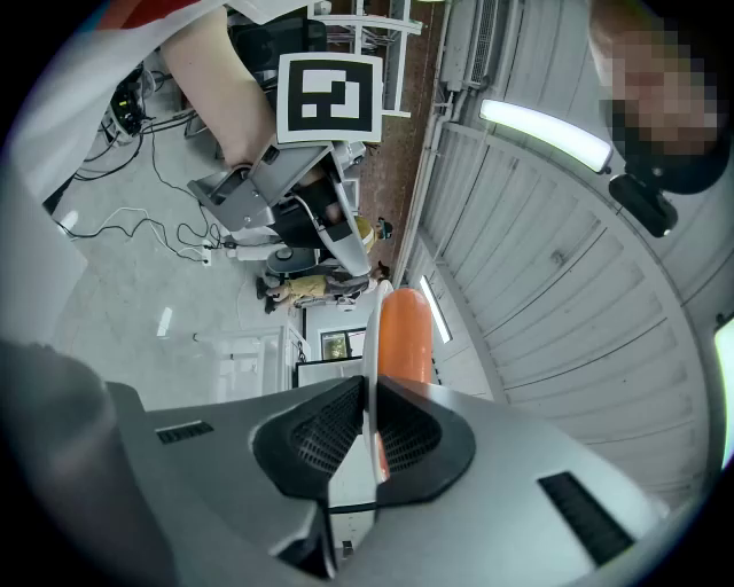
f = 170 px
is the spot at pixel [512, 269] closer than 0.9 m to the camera No.
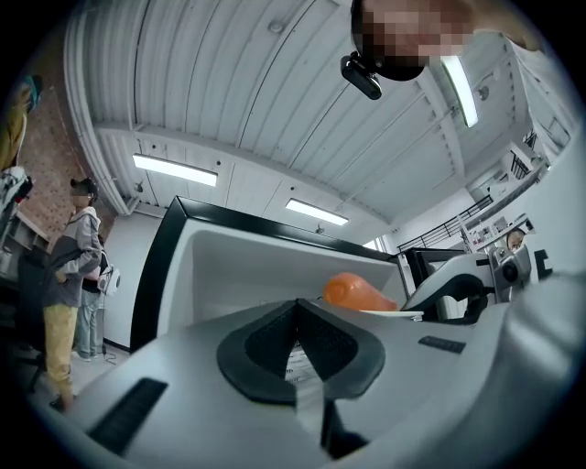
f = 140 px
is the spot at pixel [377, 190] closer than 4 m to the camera Yes.
